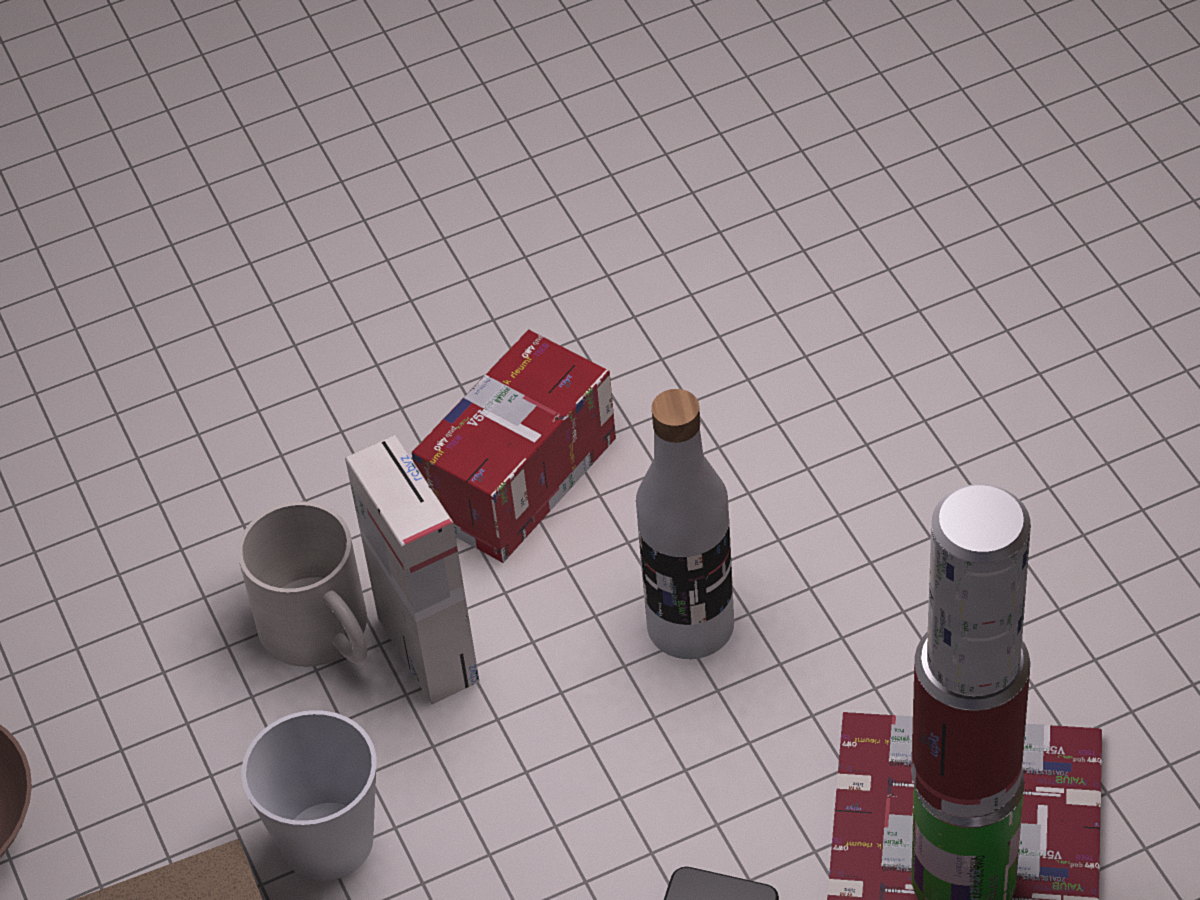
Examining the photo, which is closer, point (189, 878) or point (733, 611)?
point (189, 878)

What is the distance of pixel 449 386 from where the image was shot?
7.269 ft

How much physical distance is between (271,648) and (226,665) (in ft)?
0.112

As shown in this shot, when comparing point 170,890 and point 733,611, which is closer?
point 170,890

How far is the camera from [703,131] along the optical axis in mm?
2365

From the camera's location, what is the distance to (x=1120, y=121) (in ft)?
7.685

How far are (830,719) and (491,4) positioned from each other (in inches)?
29.69

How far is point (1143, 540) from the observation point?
2.086m

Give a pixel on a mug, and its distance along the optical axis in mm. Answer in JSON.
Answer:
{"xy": [299, 562], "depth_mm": 2093}

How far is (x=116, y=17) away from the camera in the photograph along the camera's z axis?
249.2 centimetres

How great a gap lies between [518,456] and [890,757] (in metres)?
0.329

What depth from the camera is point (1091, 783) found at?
6.413ft

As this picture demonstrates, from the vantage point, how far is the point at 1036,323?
2217 millimetres

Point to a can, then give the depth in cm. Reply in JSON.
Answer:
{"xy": [977, 589], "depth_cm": 162.7}

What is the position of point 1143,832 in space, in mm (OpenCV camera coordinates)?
(349, 246, 1940)

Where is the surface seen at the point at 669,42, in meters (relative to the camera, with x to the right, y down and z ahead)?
(0.056, -0.328, 2.431)

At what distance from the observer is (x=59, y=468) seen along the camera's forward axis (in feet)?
7.185

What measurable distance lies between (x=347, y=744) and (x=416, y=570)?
0.402 feet
